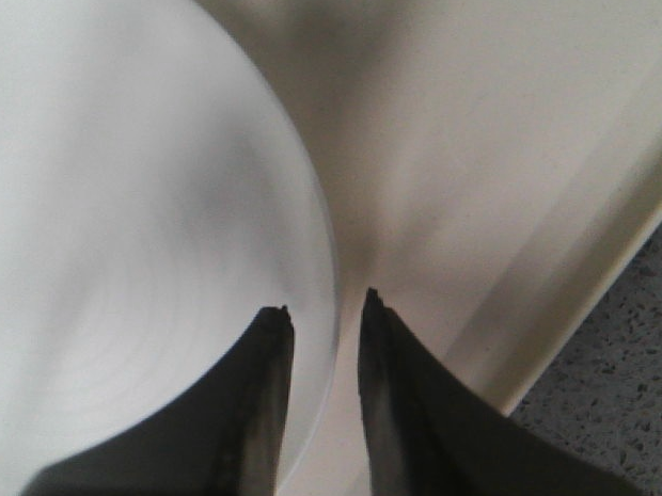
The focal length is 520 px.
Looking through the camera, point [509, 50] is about 13.3cm away.
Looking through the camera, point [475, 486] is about 5.9cm away.
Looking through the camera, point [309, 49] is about 13.8cm away.
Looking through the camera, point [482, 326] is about 14.8cm away.
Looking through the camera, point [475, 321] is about 14.8cm away.
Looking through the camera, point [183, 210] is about 14.6cm away.
